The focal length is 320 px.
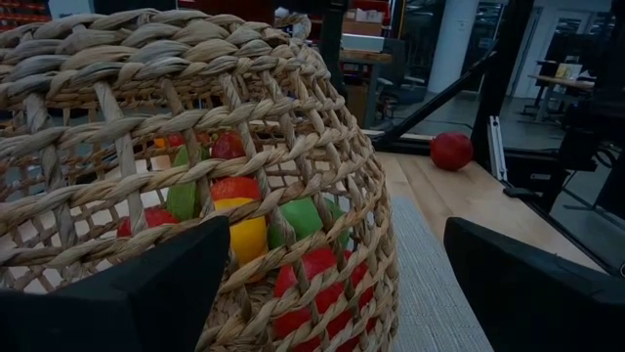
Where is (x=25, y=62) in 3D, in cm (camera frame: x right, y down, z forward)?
(-9.2, -3.7, 10.0)

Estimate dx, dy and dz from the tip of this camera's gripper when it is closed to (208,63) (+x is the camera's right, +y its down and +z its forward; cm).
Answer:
(-4.8, -6.0, 0.2)

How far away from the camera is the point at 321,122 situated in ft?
0.430

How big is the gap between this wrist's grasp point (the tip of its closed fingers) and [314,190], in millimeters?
19

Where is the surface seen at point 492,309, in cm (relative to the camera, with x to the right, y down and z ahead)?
(4.8, 3.5, 8.5)

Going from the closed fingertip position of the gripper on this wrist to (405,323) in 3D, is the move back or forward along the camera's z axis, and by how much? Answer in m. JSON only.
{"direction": "forward", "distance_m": 0.180}

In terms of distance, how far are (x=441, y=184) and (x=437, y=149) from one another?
11.5 cm

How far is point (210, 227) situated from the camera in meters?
0.093

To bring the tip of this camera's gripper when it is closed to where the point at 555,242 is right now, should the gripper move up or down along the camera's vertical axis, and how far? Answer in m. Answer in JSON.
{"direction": "down", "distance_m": 0.071}

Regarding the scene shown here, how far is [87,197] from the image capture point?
0.314 feet

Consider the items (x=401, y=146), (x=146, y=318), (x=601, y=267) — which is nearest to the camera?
(x=146, y=318)

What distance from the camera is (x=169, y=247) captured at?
3.07 inches

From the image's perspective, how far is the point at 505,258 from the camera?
7.9 centimetres

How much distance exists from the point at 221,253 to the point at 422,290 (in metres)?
0.290

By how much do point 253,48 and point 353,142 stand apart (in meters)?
0.058

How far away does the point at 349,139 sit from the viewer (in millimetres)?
141

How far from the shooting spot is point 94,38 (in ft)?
0.344

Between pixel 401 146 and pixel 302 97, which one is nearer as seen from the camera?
pixel 302 97

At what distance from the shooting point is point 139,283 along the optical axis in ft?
0.199

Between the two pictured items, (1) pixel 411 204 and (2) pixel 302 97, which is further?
(1) pixel 411 204

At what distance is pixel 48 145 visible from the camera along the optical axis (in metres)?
0.098

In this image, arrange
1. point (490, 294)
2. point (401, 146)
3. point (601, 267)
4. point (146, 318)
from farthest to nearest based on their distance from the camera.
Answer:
point (401, 146), point (601, 267), point (490, 294), point (146, 318)

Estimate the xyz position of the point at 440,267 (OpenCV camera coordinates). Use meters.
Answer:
(0.147, 0.103, 0.369)

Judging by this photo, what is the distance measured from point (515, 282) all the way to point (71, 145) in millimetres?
133

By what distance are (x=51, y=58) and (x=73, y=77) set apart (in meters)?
0.015

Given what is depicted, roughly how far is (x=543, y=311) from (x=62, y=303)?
0.294 feet

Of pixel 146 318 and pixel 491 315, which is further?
pixel 491 315
